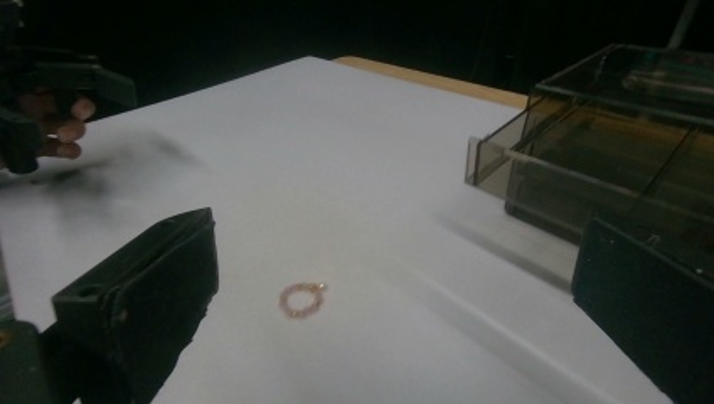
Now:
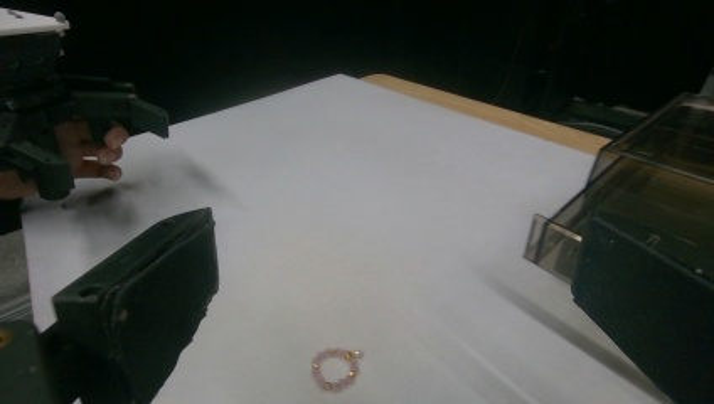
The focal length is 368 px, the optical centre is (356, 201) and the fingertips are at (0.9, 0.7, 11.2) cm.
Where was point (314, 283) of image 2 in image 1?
[281, 232]
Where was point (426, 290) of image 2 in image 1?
[386, 232]
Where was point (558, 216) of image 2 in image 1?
[491, 137]
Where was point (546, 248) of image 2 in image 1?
[482, 167]
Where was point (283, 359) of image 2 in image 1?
[252, 295]
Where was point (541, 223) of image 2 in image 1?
[475, 144]
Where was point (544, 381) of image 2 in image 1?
[491, 297]
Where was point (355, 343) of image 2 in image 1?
[320, 278]
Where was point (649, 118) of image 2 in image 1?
[579, 61]
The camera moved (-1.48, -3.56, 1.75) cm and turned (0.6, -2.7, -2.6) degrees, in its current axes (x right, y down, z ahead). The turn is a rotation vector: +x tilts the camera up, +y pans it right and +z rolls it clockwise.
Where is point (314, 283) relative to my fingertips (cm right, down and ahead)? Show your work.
Same point in image 1: (281, 232)
Lens distortion: small
Corrected for the turn = (281, 232) rotated by (-0.6, 2.7, 2.6) degrees = (297, 233)
Parallax in y = 233 − 283 = -50 px
Pixels from centre = 233 − 201 = 32 px
Depth = (focal length × move down − pixels from centre × move ahead) / parallax = (368 × (-3.56) − 32 × 1.75) / (-50) = (-1310.08 − 56) / (-50) = -1366.08 / (-50) = 27.3 cm
Right of the camera = (x − centre x) × depth / focal length = (314 − 356) × 27.3 / 368 = -3.1 cm
Down from the camera = (y − centre y) × depth / focal length = (283 − 201) × 27.3 / 368 = 6.1 cm
From the fingertips = (right, down, depth) − fingertips = (-3.1, 6.1, 27.3) − (0.9, 0.7, 11.2) = (-4.0, 5.4, 16.1) cm
Would the fingertips close on that exact spot? no
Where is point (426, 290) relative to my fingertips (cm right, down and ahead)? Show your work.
Same point in image 1: (386, 232)
Lens distortion: small
Corrected for the turn = (386, 232) rotated by (-0.6, 2.7, 2.6) degrees = (402, 238)
Parallax in y = 238 − 290 = -52 px
Pixels from centre = 238 − 201 = 37 px
Depth = (focal length × move down − pixels from centre × move ahead) / parallax = (368 × (-3.56) − 37 × 1.75) / (-52) = (-1310.08 − 64.75) / (-52) = -1374.83 / (-52) = 26.4 cm
Right of the camera = (x − centre x) × depth / focal length = (426 − 356) × 26.4 / 368 = 5.0 cm
Down from the camera = (y − centre y) × depth / focal length = (290 − 201) × 26.4 / 368 = 6.4 cm
From the fingertips = (right, down, depth) − fingertips = (5.0, 6.4, 26.4) − (0.9, 0.7, 11.2) = (4.1, 5.7, 15.2) cm
Would the fingertips close on that exact spot? no
